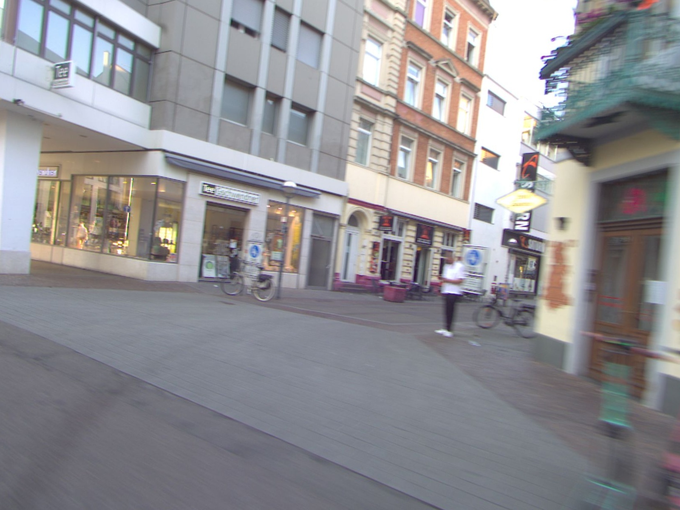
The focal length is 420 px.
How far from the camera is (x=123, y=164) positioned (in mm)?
14367

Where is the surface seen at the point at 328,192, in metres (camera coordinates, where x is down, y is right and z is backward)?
(-2.59, -0.49, -18.22)

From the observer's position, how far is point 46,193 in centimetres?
2035

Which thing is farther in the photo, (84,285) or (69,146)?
(69,146)

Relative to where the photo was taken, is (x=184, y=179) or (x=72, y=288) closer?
(x=72, y=288)

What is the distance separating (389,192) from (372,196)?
50.9 inches

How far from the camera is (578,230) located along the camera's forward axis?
282 inches

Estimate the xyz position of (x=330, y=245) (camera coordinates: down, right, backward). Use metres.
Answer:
(-0.39, -0.45, -18.81)

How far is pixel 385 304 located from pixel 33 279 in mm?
11672

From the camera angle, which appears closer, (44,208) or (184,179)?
(184,179)

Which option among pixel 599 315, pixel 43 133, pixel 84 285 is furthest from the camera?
pixel 43 133

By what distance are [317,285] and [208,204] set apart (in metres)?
5.93

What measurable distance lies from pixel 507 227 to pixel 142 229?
894 inches

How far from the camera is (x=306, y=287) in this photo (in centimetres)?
1808

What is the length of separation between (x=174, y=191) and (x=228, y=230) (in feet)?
20.8

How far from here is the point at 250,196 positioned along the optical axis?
1568 centimetres

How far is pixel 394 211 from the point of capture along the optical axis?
21.4 metres

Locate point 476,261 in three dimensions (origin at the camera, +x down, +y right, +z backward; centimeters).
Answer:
(16, 333, -1027)

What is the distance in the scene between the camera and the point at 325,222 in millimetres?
18733

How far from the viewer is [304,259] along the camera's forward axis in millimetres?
17792

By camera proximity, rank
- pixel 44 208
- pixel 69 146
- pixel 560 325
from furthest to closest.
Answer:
pixel 44 208 → pixel 69 146 → pixel 560 325

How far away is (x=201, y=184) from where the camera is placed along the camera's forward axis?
47.3 ft

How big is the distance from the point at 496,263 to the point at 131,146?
2347cm
